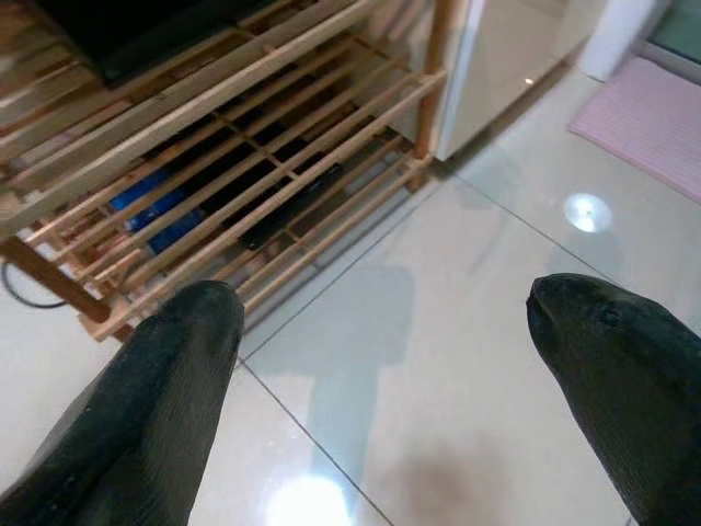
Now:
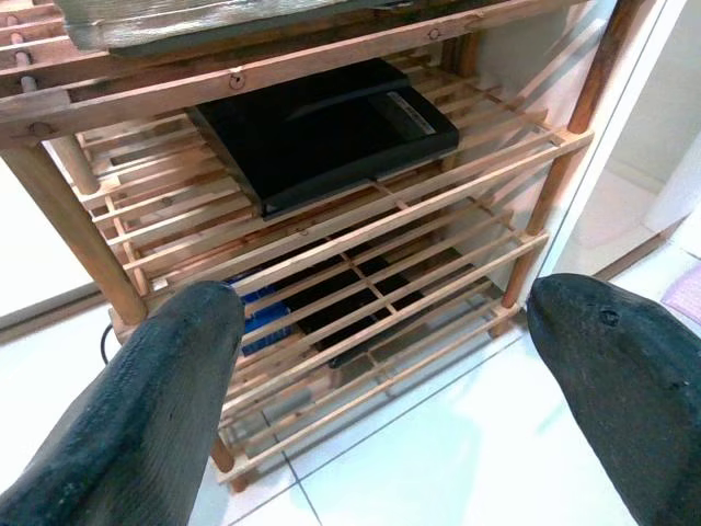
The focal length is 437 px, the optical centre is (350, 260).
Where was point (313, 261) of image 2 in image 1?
[177, 127]
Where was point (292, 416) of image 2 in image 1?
hidden
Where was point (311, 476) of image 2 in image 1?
[253, 355]
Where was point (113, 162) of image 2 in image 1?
out of view
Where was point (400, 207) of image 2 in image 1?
[267, 52]
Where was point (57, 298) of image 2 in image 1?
out of view
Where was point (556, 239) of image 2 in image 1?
[456, 74]
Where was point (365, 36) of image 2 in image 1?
out of view
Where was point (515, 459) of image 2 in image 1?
[441, 299]
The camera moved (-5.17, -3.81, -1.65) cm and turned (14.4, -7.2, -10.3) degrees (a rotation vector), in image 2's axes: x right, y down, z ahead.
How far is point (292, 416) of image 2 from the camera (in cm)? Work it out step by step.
Same point in image 1: hidden, so can't triangulate
Depth by eye ≈ 75.4 cm
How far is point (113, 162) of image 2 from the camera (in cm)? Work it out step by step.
Same point in image 1: out of view, so can't triangulate
Depth by eye ≈ 56.0 cm
